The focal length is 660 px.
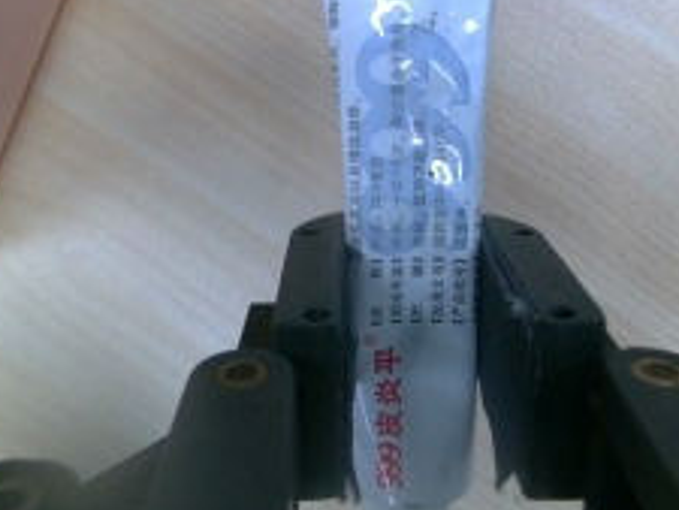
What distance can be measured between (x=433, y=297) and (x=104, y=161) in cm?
10.2

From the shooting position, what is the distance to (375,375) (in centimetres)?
9.6

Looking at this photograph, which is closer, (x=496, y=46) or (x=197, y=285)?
(x=496, y=46)

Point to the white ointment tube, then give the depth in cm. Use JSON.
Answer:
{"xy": [408, 170], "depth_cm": 8.8}

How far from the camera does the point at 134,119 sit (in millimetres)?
157

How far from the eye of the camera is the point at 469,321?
0.309 feet

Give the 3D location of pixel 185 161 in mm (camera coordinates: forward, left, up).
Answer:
(158, 37, 23)

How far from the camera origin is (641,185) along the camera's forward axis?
14.3 cm

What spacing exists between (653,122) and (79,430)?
167 millimetres

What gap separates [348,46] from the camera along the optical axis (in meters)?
0.083

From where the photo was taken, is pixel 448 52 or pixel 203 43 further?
pixel 203 43

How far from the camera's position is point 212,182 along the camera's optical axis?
15.8 cm

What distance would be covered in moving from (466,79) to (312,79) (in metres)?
0.070

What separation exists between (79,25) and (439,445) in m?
0.123

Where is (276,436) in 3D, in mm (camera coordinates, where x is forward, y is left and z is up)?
(63, 6, -17)

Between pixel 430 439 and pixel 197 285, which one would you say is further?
pixel 197 285

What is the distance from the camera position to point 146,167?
0.525 feet

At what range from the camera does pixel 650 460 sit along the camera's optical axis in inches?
2.38
